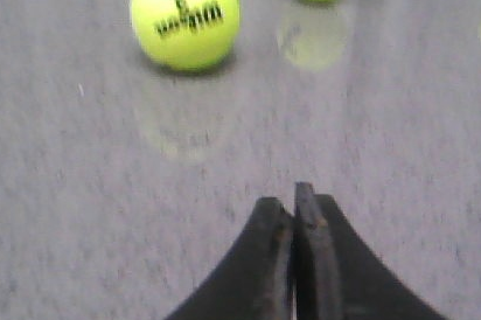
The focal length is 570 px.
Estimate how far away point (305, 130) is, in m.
0.311
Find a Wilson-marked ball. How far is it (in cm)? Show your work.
Pixel: (186, 15)
Edges: (130, 12), (239, 12)
Size in the image = 239 − 130 = 109 px
True size ≈ 6.6 cm
Depth = focal length × true size ÷ size in the image = 570 × 6.6 ÷ 109 = 34.5 cm
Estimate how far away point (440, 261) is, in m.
0.226
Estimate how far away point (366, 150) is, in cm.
29.7
